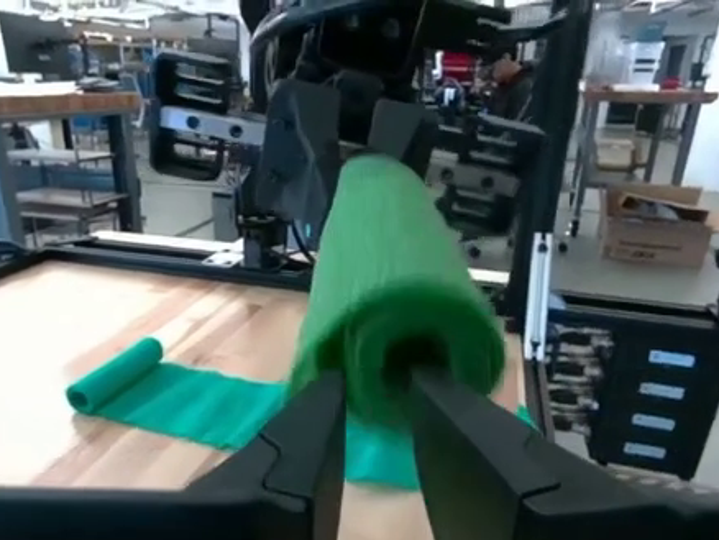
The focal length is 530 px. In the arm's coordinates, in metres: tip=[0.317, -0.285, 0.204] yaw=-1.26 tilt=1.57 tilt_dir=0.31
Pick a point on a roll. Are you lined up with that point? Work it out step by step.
Roll: at (386, 261)
Spot straight below the gripper: (372, 392)
Offset right in the image ≈ 0.002 m
Offset up in the image ≈ 0.013 m
Image right, in the arm's axes = (cos(yaw), sin(yaw)) = (cos(-1.26), sin(-1.26)) = (0.306, -0.952)
Image up, in the arm's axes = (-sin(yaw), cos(yaw)) = (0.952, 0.306)
Move = offset right × image right + offset up × image up = 0.002 × (0.306, -0.952) + 0.013 × (0.952, 0.306) = (0.013, 0.002) m
Target = tip + move = (0.317, -0.285) + (0.013, 0.002) = (0.330, -0.283) m
Distance to move = √(0.013² + 0.002²) = 0.013 m
Lined up (within 0.02 m)? 0.013 < 0.02, so yes
